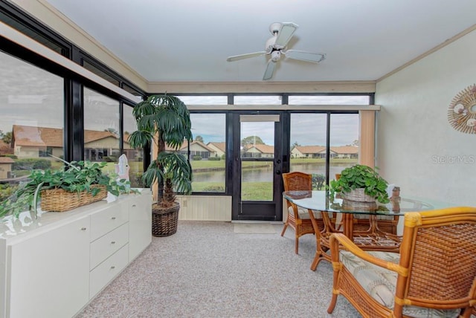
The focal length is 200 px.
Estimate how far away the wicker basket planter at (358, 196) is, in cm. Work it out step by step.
Edge pixels: (342, 196), (374, 197)
Physical size ~ 33.3 cm
Size in pixels = sqrt((374 - 342)**2 + (197 - 196)**2) = 32 px
Depth = focal length * physical size / size in pixels = 200 * 33.3 / 32 = 208.1 cm
